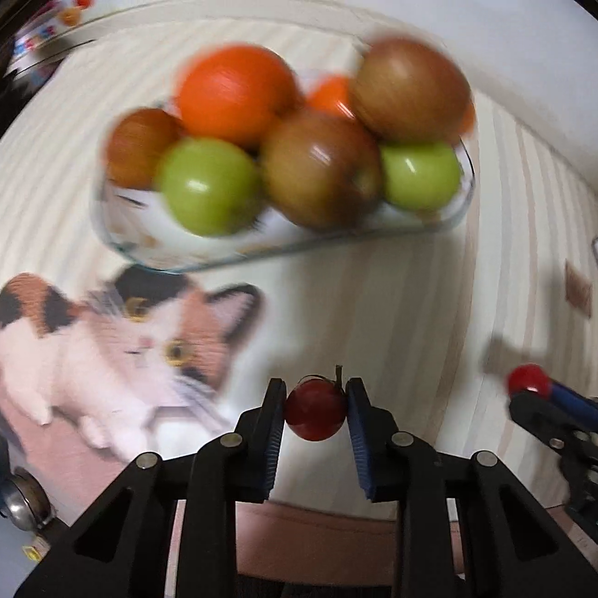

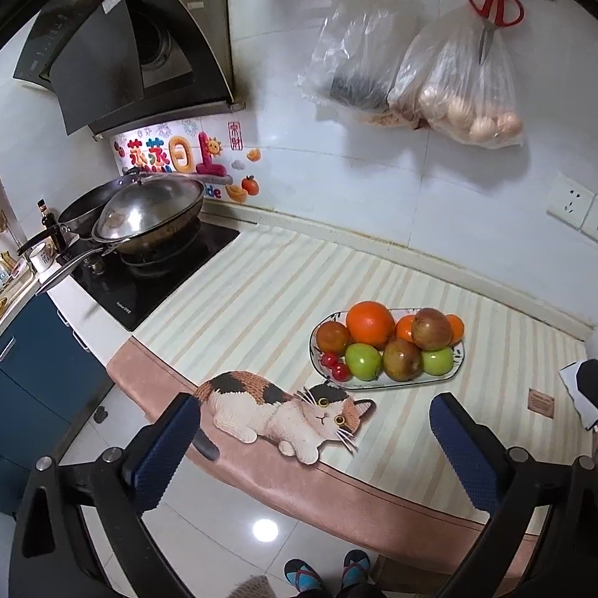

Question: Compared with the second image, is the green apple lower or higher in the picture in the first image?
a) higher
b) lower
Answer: a

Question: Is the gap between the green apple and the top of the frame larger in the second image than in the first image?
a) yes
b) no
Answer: a

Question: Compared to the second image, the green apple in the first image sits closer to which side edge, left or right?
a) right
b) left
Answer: b

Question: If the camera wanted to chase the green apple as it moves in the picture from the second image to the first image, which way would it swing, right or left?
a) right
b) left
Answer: b

